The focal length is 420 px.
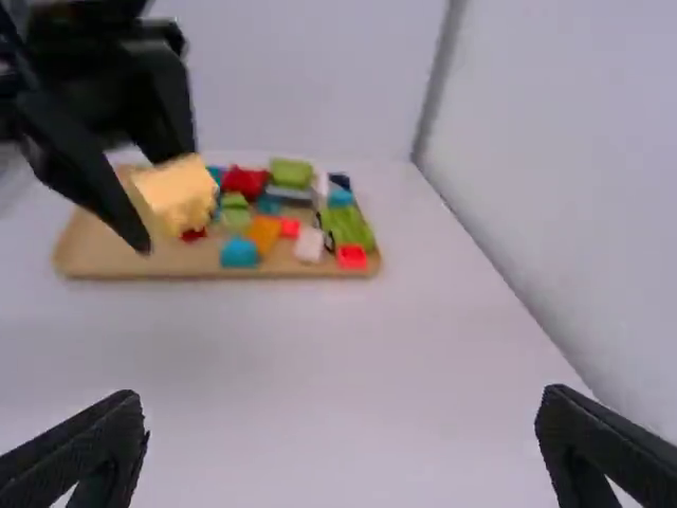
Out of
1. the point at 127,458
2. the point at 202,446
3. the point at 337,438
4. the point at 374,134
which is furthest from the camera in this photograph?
the point at 374,134

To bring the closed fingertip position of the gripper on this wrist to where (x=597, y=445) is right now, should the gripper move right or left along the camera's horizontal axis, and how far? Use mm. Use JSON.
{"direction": "right", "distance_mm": 45}

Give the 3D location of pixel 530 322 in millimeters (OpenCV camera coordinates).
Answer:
(230, 76, 499)

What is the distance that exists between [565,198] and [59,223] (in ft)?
2.036

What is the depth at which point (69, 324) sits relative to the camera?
1.285 feet

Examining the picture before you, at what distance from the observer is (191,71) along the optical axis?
2.237ft

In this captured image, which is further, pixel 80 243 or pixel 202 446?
pixel 80 243

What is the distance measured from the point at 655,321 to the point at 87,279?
572 millimetres

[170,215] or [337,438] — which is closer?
[170,215]

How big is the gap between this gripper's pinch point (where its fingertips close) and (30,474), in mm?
58

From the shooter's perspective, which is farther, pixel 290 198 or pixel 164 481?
pixel 290 198

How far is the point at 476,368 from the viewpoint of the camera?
1.392ft

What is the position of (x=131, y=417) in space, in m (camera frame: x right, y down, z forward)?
(-0.046, 0.035, 0.090)

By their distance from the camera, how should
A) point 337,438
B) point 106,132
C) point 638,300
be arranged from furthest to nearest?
point 638,300, point 337,438, point 106,132

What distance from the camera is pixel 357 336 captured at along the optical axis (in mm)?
436

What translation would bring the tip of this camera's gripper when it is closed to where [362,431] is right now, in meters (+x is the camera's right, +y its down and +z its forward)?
(0.018, 0.110, 0.252)

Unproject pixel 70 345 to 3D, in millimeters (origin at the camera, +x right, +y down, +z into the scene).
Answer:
(-244, 78, 372)

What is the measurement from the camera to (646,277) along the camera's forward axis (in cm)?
39.5

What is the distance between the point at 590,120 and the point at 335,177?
35.1cm

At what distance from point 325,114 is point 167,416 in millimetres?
604

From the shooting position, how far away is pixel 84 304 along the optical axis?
41.4 cm

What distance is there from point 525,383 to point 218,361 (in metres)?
0.304

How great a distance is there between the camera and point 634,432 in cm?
6.8

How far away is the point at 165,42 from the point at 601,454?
247 millimetres

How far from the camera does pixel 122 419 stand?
0.086 metres

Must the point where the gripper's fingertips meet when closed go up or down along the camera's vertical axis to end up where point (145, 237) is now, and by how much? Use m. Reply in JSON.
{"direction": "up", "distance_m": 0.045}

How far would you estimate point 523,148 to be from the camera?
0.566 meters
